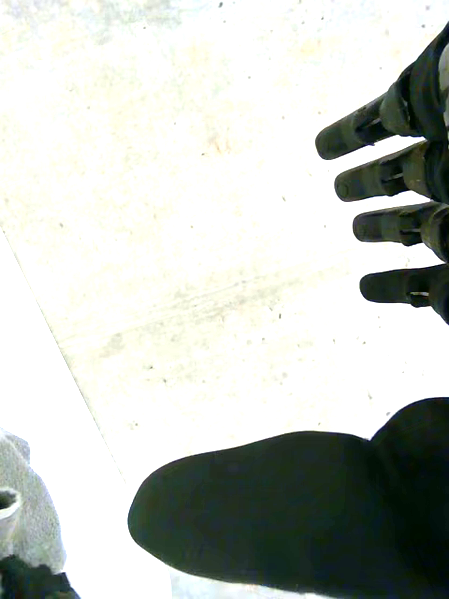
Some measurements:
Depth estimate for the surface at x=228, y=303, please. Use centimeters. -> Approximately 69.6 cm.
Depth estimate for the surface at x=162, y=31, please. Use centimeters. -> Around 56.4 cm.
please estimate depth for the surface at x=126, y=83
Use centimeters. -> That's 58.3 cm.
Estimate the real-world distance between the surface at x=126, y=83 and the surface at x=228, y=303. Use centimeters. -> Best guess: 40.6 cm.
